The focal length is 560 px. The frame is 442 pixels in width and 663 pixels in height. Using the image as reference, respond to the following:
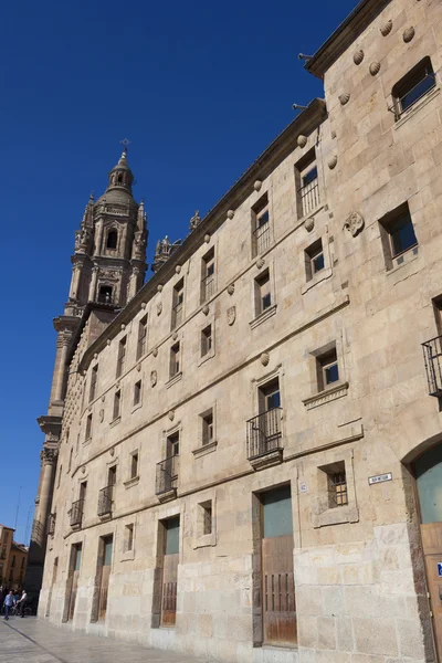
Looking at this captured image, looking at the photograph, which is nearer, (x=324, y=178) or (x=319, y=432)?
(x=319, y=432)

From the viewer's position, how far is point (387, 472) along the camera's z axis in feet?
37.0

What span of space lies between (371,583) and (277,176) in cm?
1240

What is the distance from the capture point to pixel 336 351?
1368 centimetres

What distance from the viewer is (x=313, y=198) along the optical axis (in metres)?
16.4

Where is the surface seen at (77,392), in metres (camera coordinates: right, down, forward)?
(-9.33, 4.00, 36.59)

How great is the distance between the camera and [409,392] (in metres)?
11.2

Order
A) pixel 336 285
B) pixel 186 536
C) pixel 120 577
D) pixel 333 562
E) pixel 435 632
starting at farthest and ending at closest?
pixel 120 577
pixel 186 536
pixel 336 285
pixel 333 562
pixel 435 632

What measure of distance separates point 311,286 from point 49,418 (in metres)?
45.5

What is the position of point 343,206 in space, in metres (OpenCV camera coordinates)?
(3.12, -3.20, 14.32)

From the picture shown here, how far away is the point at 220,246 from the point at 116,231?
5040 cm

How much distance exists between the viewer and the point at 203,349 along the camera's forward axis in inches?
791

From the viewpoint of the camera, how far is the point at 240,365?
17.2 meters

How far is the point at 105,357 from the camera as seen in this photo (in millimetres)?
30172

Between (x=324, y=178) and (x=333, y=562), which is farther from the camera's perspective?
(x=324, y=178)

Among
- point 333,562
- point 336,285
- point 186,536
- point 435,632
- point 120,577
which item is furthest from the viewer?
point 120,577

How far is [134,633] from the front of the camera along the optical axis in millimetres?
19547

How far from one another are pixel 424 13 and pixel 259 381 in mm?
10157

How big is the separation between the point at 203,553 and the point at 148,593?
152 inches

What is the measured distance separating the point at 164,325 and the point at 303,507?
39.7ft

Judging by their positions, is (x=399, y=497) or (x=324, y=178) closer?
(x=399, y=497)

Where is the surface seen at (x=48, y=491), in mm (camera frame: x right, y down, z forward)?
(-16175, 14934, 52469)

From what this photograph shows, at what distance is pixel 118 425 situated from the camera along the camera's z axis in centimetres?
2578
